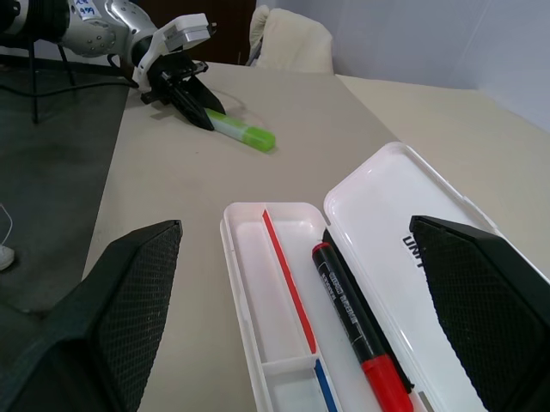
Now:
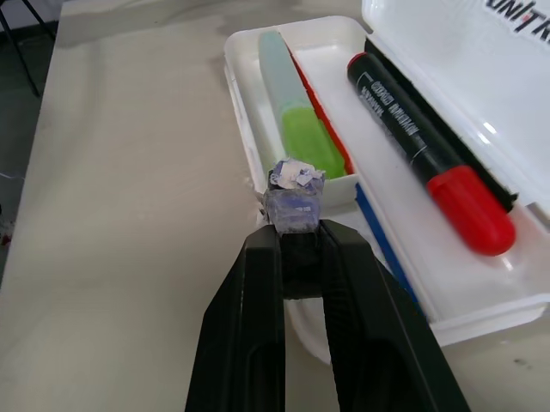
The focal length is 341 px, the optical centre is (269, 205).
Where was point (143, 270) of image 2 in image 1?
hidden
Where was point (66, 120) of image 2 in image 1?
[104, 224]
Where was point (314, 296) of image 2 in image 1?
on the gripper
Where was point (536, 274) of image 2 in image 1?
out of view
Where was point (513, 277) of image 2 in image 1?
out of view
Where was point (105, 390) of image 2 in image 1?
out of view
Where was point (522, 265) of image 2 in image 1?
out of view
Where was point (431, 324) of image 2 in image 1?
out of view
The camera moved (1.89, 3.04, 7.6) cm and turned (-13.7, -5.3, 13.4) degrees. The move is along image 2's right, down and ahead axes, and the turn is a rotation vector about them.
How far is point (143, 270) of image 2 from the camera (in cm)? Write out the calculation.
Match in image 1: hidden, so can't triangulate
Depth by eye ≈ 14.5 cm
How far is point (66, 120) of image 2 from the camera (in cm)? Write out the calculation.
Match in image 1: (104, 224)
Lens distortion: small
Without the rotation = (104, 224) rotated by (13.7, 5.3, -13.4) degrees = (140, 176)
Shift in x = 140 - 66 = 74 px
Pixels from centre = 140 - 269 = -129 px
Depth = (focal length × move right - pixels from centre × move ahead) / shift = (341 × 1.89 - (-129) × 7.6) / 74 = (644.49 - (-980.4)) / 74 = 1624.89 / 74 = 22.0 cm
